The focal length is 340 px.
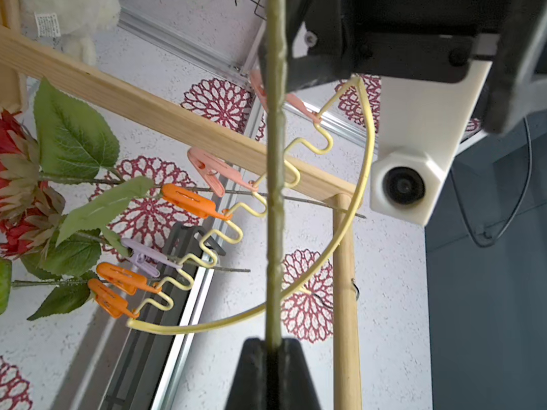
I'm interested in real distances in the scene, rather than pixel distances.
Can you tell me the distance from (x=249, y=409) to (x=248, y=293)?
0.63 metres

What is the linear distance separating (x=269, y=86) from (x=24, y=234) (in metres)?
0.33

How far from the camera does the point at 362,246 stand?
0.82m

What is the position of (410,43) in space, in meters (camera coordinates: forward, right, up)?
(0.142, 0.060, 0.065)

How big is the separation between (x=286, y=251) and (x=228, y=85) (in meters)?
0.41

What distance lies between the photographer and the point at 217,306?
66.0 cm

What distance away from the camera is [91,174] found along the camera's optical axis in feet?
1.05

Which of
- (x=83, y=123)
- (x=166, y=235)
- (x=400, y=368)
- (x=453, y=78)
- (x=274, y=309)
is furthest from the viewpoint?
(x=400, y=368)

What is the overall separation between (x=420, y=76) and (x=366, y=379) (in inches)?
27.10

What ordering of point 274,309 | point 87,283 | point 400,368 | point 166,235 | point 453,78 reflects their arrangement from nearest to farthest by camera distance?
point 274,309
point 453,78
point 87,283
point 166,235
point 400,368

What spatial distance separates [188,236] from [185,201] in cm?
21.7

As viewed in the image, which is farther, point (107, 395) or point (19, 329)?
point (19, 329)

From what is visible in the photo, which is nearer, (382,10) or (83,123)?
(382,10)

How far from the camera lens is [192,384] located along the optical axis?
0.62m

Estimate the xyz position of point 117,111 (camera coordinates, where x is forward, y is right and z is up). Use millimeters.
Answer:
(470, -220, 125)

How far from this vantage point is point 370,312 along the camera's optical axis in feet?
2.53

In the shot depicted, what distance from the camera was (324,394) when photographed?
67.9cm

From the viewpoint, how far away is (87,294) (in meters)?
0.46

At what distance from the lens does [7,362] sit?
0.54 metres

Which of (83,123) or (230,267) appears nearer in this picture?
(83,123)

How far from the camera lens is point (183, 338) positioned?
23.51 inches

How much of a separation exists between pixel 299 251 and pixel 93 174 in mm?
508

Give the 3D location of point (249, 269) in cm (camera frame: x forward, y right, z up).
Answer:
(70.7, -4.9, -11.8)
